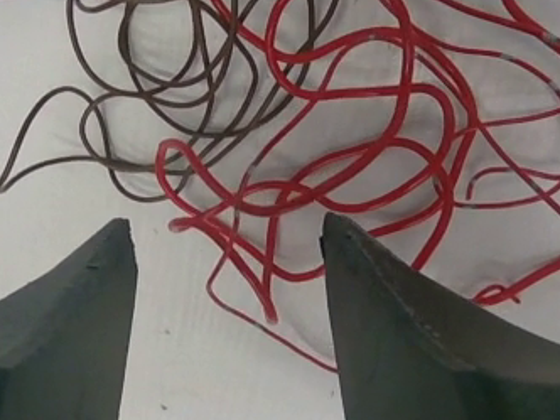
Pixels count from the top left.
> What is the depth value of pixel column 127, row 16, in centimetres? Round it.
Maybe 22 centimetres.
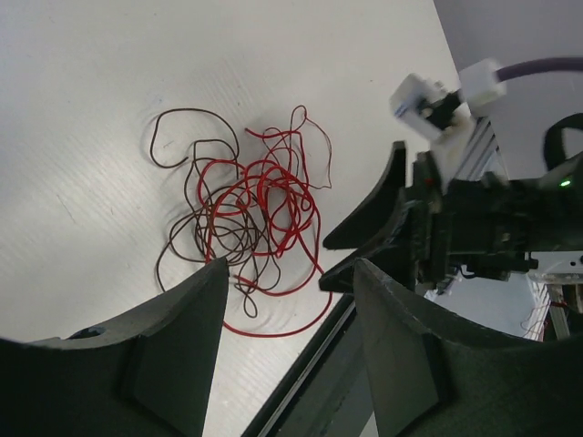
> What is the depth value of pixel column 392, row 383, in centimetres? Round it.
Maybe 9 centimetres.
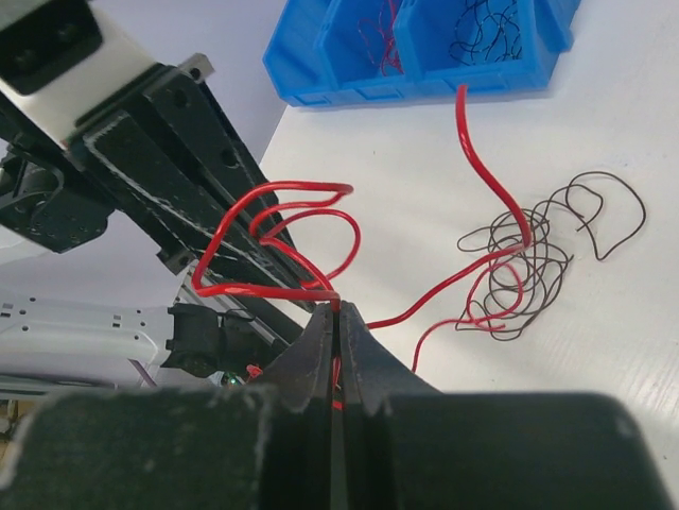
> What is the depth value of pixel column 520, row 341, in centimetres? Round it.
Maybe 39 centimetres.
